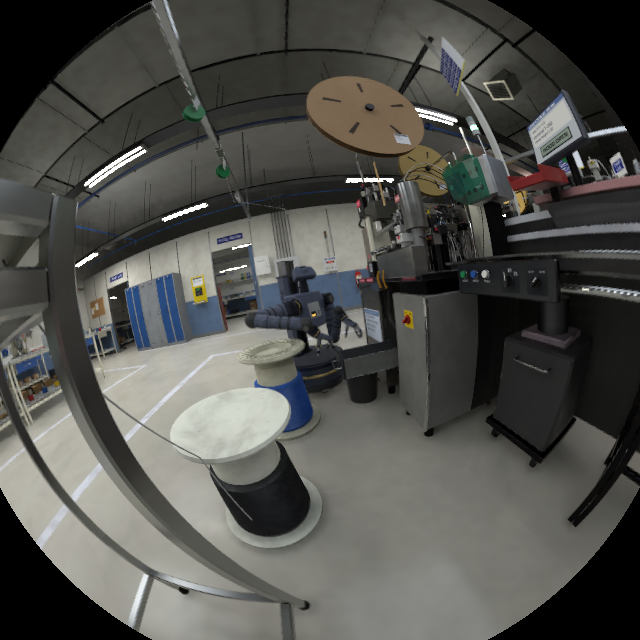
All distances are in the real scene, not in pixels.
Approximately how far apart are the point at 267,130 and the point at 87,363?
16.238 feet

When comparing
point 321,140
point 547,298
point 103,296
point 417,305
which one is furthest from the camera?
point 103,296

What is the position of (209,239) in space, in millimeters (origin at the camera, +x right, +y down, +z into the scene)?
(-2847, -2074, 4853)

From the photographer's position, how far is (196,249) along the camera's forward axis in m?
4.85

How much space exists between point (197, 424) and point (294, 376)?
2.337ft

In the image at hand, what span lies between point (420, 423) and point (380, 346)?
52.9 centimetres

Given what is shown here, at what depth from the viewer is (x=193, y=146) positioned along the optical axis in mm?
2868

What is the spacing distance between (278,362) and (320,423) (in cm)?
47.1

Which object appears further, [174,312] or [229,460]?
[174,312]

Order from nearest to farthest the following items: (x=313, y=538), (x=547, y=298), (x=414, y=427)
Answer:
(x=547, y=298) < (x=313, y=538) < (x=414, y=427)

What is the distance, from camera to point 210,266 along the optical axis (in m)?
4.97

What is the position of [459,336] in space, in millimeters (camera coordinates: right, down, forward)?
(602, 71, 806)

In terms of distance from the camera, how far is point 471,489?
511mm

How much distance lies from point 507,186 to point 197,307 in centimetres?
604.5

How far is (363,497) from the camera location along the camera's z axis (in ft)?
2.12

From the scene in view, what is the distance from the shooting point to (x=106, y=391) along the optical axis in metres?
1.90

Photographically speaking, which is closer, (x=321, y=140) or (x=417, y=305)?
(x=417, y=305)

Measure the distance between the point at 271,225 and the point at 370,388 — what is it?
4858 millimetres

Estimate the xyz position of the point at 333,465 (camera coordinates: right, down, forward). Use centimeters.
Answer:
(6.3, 68.0, 86.1)

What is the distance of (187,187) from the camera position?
14.318ft

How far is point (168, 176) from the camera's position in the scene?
11.511 feet

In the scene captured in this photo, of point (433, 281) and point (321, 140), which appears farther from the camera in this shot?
point (321, 140)

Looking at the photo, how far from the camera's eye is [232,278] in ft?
27.76
